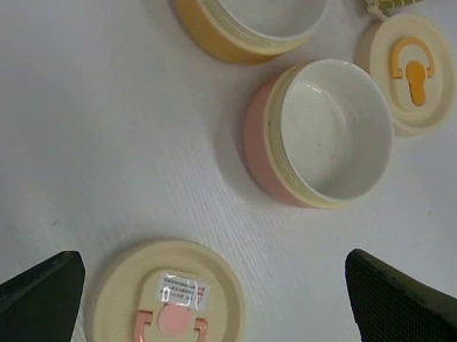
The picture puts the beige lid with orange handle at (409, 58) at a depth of 425 mm.
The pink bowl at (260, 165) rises 32 mm from the work surface.
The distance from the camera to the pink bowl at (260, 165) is 348 mm.
